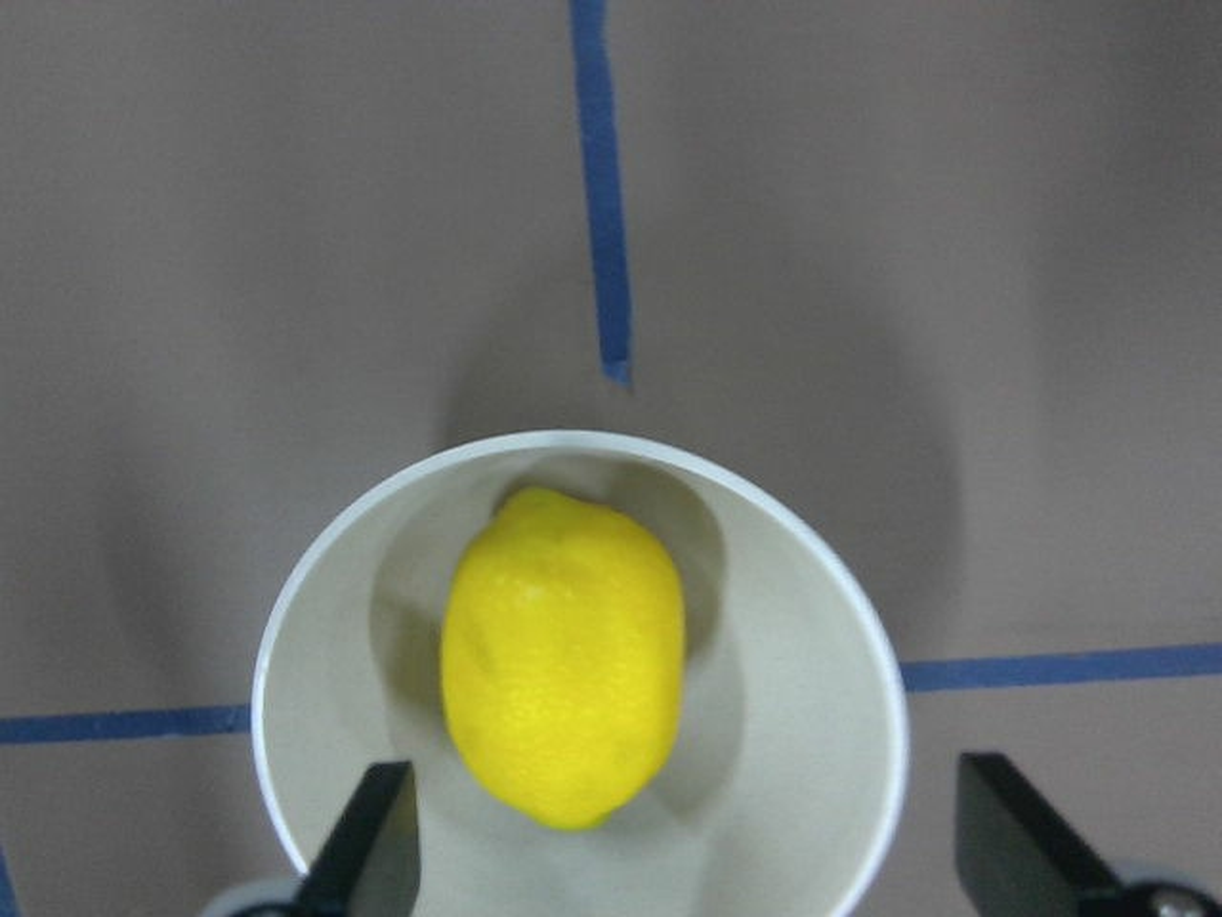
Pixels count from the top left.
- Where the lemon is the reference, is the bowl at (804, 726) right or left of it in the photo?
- Right.
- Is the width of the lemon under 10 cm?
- Yes.
